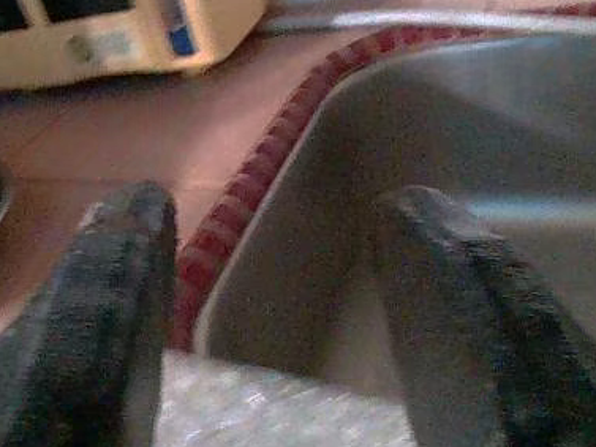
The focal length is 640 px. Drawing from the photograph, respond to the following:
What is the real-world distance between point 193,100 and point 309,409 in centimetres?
28.6

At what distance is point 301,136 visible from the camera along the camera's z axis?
0.38m

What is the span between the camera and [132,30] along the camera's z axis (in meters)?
0.39

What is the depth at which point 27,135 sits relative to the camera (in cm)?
42.1

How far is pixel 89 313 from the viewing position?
63mm

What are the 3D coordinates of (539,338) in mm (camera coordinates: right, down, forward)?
(24, 11, 68)

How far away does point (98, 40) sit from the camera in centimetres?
40.4

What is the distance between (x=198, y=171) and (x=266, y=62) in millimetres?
133

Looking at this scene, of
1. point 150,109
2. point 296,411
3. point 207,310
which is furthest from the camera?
point 150,109

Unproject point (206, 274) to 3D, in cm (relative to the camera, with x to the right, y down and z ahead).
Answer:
(-4.1, 2.2, 27.9)

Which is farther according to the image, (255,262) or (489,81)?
(489,81)

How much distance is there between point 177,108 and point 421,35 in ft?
0.56

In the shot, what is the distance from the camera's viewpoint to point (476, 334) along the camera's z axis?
0.07m

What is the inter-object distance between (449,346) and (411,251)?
1.7 cm

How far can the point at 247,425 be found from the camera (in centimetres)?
16.5

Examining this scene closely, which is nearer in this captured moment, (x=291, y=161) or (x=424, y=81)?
(x=291, y=161)

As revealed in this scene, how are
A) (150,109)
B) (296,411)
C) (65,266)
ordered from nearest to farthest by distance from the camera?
(65,266), (296,411), (150,109)

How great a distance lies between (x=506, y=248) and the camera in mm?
82

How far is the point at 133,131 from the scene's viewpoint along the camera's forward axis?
392 mm

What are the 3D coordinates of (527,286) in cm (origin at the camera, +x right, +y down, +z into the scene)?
(2.5, 0.7, 7.5)

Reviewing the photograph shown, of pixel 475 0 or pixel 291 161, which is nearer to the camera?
pixel 291 161

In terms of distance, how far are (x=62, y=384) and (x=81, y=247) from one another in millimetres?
20

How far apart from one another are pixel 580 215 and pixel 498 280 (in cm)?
41.3
